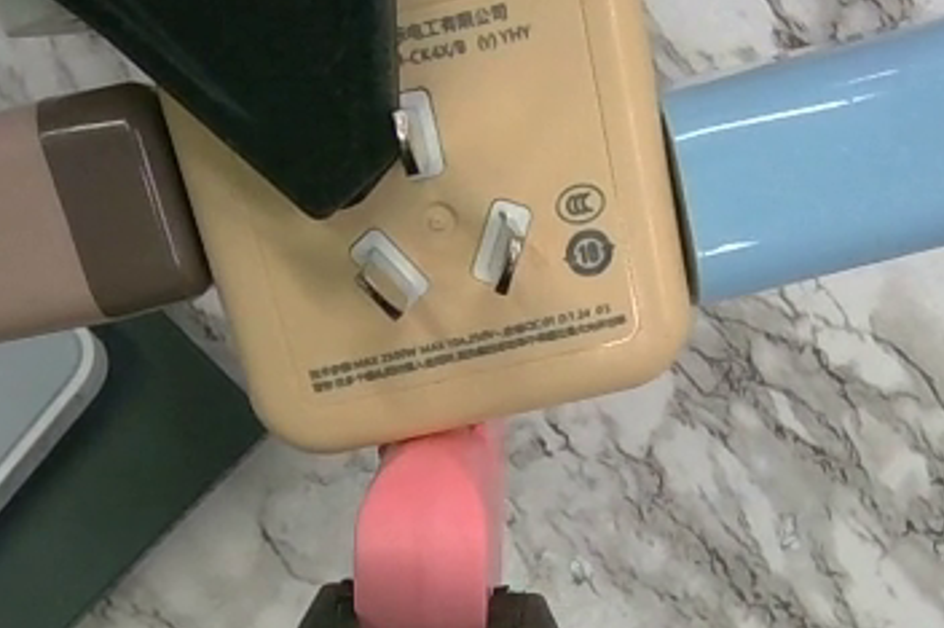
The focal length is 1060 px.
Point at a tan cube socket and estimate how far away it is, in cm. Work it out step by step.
Position in the image: (502, 280)
Endpoints: (203, 235), (661, 130)
Apparent size = √((661 - 203)² + (235 - 130)²) = 470 px
Real size ≈ 5.5 cm
Distance = focal length · real size / apparent size = 1060 · 5.5 / 470 = 12.4 cm
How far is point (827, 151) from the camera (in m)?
0.122
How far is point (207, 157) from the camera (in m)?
0.121
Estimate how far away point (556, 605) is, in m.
0.317
